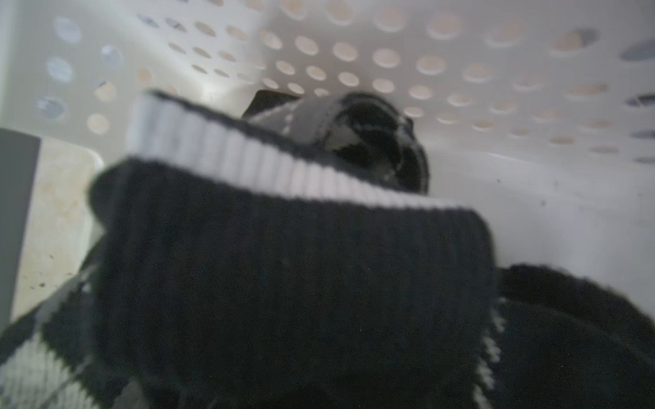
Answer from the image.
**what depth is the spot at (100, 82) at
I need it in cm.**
~10.3 cm

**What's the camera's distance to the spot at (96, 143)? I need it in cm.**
~10.7 cm

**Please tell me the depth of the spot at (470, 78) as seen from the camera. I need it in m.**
~0.074 m

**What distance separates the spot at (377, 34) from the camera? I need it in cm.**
~7.1 cm

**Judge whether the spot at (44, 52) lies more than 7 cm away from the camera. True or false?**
true

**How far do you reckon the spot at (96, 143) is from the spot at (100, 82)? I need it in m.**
~0.025 m

